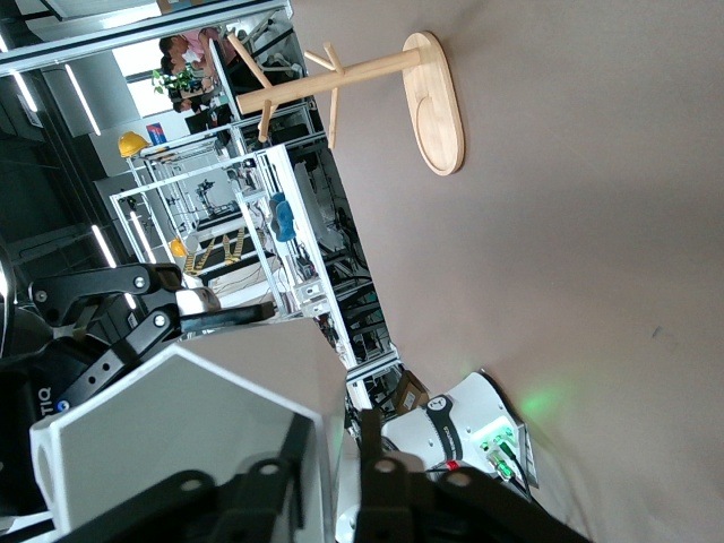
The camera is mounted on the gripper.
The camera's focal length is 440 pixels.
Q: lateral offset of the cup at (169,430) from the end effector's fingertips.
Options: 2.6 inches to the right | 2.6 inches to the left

2.6 inches to the left

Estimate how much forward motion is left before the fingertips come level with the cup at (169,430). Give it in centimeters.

0.6 centimeters

